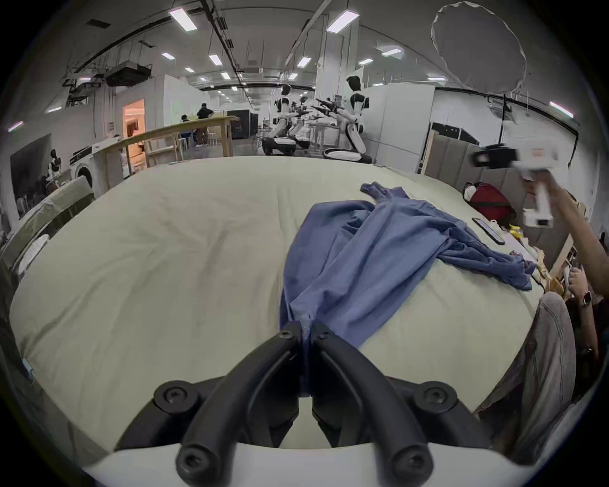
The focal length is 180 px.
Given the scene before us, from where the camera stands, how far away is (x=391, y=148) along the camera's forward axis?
105.84 inches

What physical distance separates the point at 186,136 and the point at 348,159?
18.107ft

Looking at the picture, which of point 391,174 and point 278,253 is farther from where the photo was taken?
point 391,174

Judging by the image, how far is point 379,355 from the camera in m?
0.137

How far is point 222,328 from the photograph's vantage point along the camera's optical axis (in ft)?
0.485

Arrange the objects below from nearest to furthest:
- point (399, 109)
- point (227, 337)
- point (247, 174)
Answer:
point (227, 337) < point (247, 174) < point (399, 109)

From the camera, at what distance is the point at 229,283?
0.639 ft

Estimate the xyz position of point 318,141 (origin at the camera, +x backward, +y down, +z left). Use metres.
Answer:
(-4.195, -2.656, -0.352)

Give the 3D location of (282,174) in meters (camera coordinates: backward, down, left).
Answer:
(-0.598, -0.244, 0.078)

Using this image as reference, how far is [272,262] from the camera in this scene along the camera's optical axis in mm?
230

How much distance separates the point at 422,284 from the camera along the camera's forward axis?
0.712 feet

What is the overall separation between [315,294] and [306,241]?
0.112 meters

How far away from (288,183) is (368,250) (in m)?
0.369

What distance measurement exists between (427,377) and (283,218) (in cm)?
32.0

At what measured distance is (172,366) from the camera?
0.344 feet

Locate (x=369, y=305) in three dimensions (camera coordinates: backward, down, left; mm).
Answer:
(-163, 61, -64)

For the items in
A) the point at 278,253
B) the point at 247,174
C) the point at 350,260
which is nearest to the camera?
the point at 350,260

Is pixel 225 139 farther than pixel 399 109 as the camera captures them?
No

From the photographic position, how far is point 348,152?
236.9 cm

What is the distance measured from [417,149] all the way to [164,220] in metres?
3.175

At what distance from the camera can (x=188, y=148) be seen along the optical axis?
4.725m

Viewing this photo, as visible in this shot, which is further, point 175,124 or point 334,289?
point 175,124

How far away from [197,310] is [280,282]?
0.097 metres
